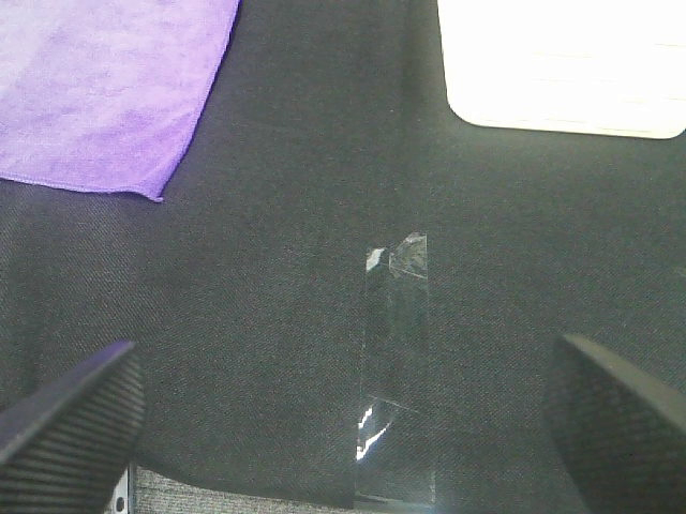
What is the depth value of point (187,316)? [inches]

around 14.1in

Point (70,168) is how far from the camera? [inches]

around 16.6in

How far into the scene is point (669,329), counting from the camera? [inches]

around 14.7in

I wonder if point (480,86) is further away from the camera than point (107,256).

yes

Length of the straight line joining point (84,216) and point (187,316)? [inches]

around 4.6in

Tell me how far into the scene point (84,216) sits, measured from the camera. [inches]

around 15.7in

